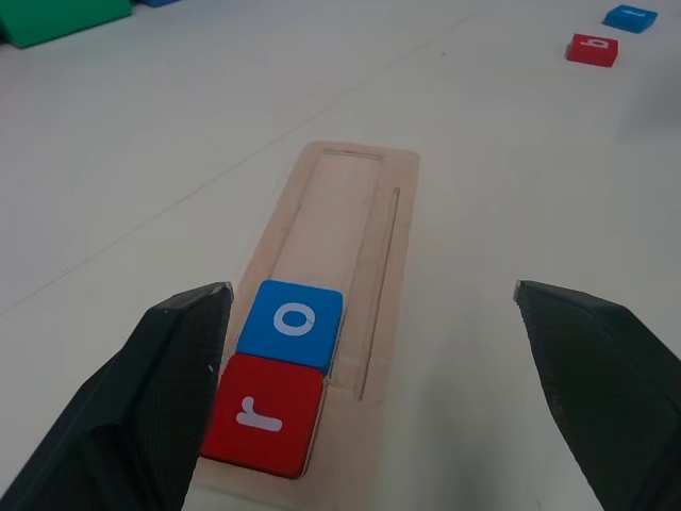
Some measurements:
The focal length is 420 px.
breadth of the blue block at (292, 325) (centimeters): 3.0
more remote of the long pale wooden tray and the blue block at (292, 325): long pale wooden tray
